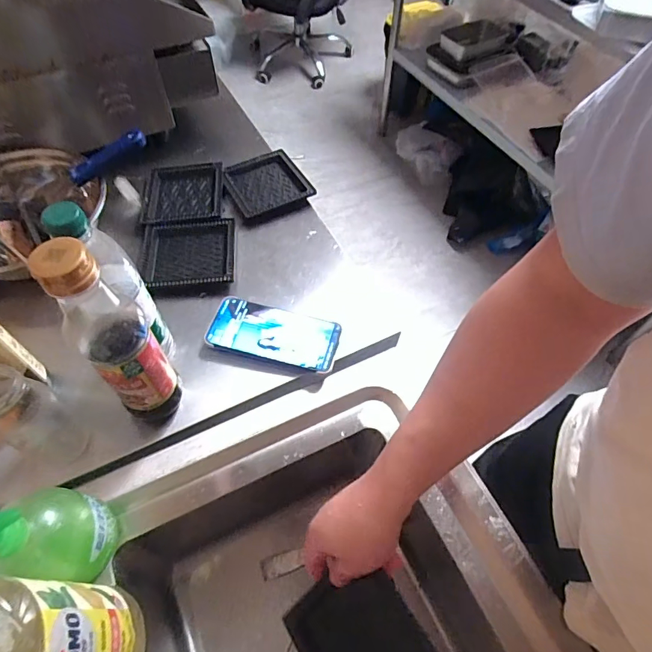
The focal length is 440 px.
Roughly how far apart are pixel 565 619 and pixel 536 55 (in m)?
2.227

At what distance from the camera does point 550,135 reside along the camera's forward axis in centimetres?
165.4

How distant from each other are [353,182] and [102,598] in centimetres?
209.4

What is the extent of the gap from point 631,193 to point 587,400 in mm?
343

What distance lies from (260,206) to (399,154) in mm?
1714

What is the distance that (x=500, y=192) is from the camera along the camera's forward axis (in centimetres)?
198.6

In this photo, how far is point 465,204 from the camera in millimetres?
2028

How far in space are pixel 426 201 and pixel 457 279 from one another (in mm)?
517

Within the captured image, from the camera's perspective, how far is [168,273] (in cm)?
65.5

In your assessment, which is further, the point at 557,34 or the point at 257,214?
the point at 557,34

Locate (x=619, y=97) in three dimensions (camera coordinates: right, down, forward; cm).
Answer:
(18.4, -14.3, 27.7)

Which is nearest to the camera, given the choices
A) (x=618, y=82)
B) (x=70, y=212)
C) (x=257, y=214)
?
(x=618, y=82)

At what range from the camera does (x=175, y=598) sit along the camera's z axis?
1.996 feet

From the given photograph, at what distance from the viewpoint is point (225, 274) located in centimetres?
63.9

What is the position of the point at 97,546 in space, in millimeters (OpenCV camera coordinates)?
(-218, 211, 423)

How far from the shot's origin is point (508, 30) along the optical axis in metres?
1.999

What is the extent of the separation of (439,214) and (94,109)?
1.637m

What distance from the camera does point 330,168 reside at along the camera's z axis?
2257mm

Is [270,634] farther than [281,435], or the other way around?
[270,634]

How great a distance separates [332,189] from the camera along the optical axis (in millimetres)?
2182

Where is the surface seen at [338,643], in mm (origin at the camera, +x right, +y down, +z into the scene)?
(13, 329, 459)

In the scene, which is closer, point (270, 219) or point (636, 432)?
point (636, 432)

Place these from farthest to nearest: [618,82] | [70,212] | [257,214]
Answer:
[257,214]
[70,212]
[618,82]
